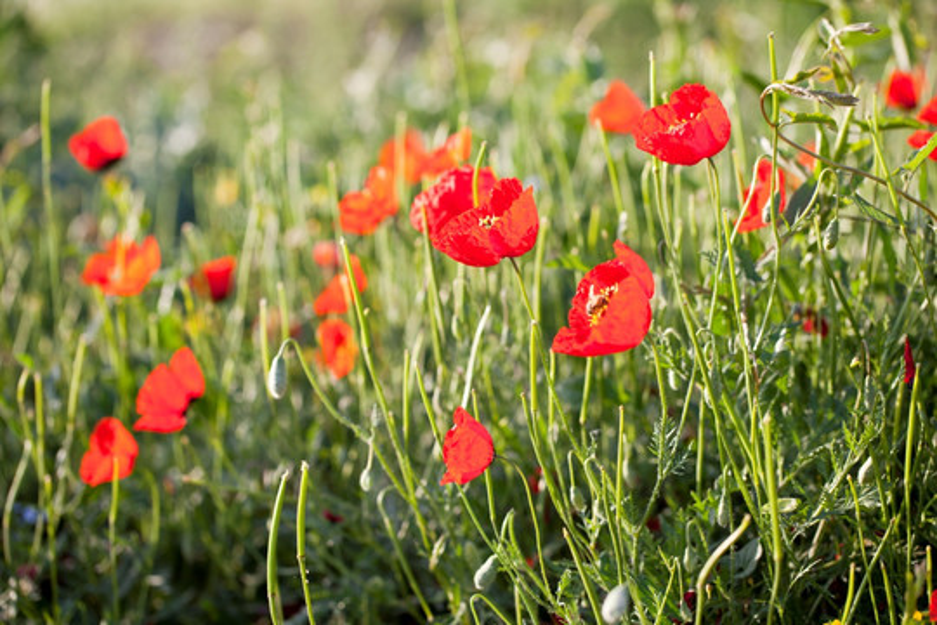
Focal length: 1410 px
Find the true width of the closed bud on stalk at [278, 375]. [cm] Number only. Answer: 0.9
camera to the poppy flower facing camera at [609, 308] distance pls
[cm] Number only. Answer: 64.7
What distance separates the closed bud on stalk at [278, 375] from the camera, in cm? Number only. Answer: 72.3
